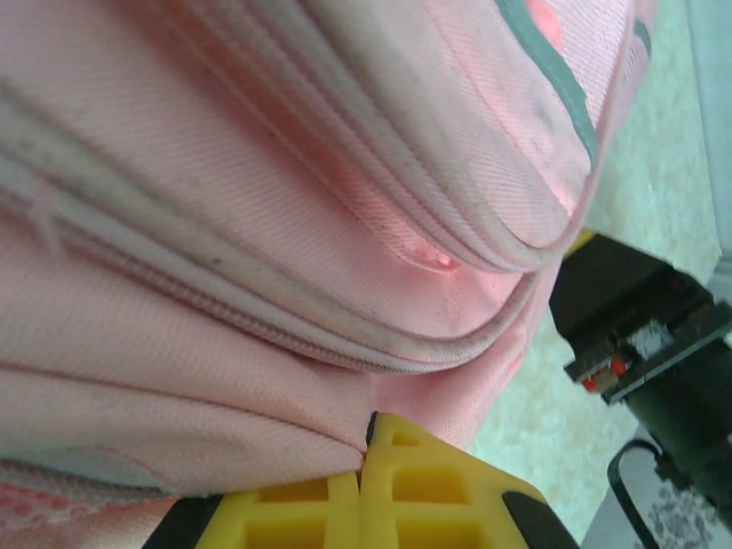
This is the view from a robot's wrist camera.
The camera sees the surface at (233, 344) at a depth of 0.061 m.
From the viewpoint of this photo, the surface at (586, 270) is 0.235 m away.
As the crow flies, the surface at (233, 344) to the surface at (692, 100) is 0.614 m.
